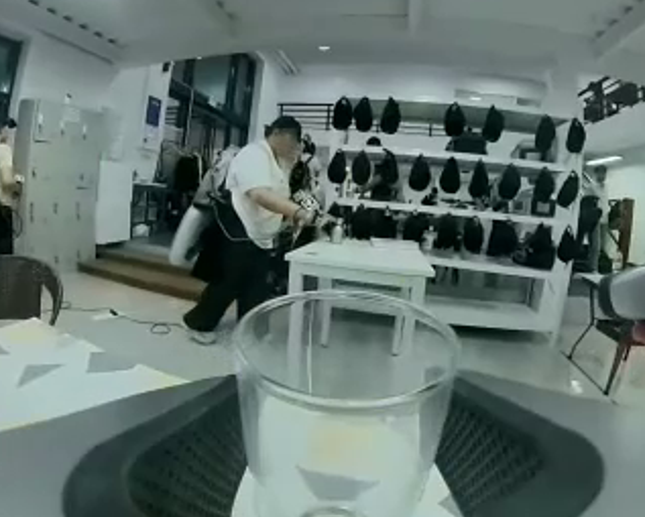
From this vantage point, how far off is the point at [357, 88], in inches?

276.7 inches.

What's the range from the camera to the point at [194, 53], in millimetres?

3017 millimetres.

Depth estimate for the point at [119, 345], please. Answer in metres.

1.781 metres.

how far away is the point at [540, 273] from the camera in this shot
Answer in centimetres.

210.8 centimetres.

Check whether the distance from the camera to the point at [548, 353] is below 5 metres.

Yes.

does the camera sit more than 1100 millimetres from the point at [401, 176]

Yes.

